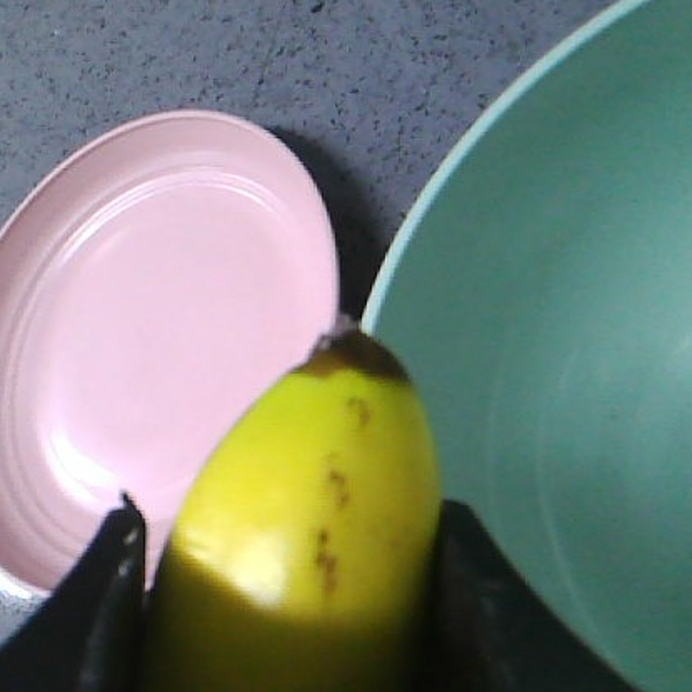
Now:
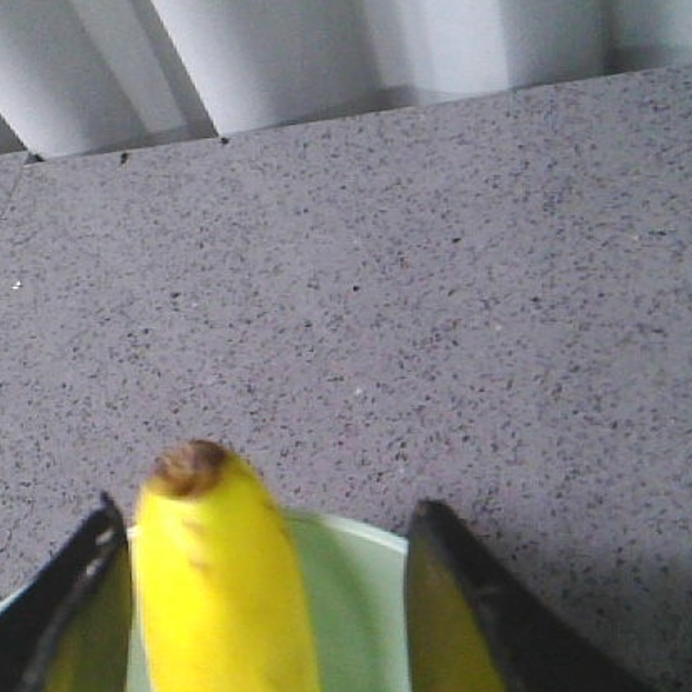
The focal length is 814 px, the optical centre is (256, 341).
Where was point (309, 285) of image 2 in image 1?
out of view
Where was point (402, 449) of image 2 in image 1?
out of view
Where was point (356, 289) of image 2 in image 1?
out of view
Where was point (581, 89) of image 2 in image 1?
out of view
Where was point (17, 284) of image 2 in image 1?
out of view
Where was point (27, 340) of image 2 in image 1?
out of view
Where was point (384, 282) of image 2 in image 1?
out of view
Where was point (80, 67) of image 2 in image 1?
out of view
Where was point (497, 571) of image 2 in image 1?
on the gripper
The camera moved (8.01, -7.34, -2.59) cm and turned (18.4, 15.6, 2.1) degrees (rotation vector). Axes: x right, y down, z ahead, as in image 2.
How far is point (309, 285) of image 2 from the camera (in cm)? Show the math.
Same point in image 1: out of view, so can't triangulate
Depth by eye ≈ 37.4 cm
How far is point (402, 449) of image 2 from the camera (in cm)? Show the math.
Same point in image 1: out of view, so can't triangulate
Depth by eye ≈ 31.1 cm
